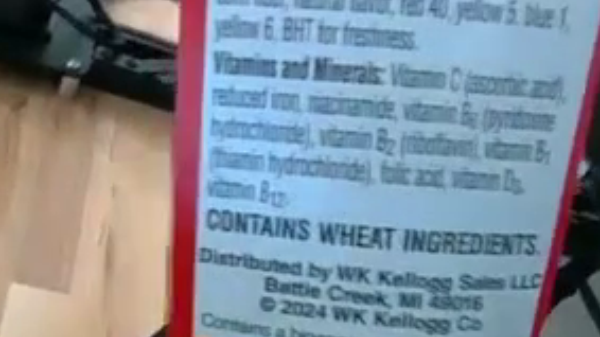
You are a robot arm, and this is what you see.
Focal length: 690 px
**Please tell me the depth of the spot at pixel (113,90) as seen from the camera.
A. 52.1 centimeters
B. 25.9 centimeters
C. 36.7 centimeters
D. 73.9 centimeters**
A. 52.1 centimeters

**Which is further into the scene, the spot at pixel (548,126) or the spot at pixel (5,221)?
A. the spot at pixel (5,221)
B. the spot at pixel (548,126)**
A. the spot at pixel (5,221)

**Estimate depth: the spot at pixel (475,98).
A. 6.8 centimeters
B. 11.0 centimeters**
A. 6.8 centimeters

